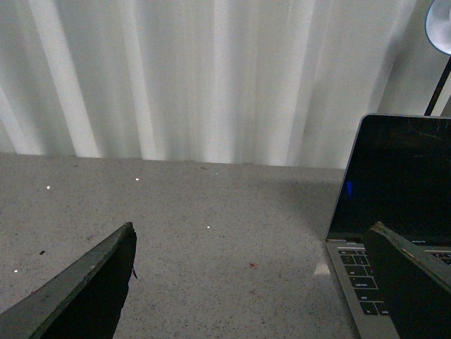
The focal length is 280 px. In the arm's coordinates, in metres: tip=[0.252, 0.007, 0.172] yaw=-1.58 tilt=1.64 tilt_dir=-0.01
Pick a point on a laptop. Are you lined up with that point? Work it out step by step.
Laptop: at (394, 191)
Where the gripper would land, going straight down: below the picture
Gap right in the picture ≈ 0.224 m
Gap up in the picture ≈ 0.246 m
Picture right, in the arm's axes = (cos(yaw), sin(yaw)) = (cos(-1.58), sin(-1.58)) = (-0.009, -1.000)
Picture up, in the arm's axes = (-sin(yaw), cos(yaw)) = (1.000, -0.009)
Move = gap right * picture right + gap up * picture up = 0.224 * (-0.009, -1.000) + 0.246 * (1.000, -0.009) = (0.244, -0.226) m
Goal = tip + move = (0.252, 0.007) + (0.244, -0.226) = (0.496, -0.219) m
Distance to move = sqrt(0.244^2 + (-0.226)^2) = 0.333 m
Lined up (within 0.02 m)? 0.333 >= 0.02, so no
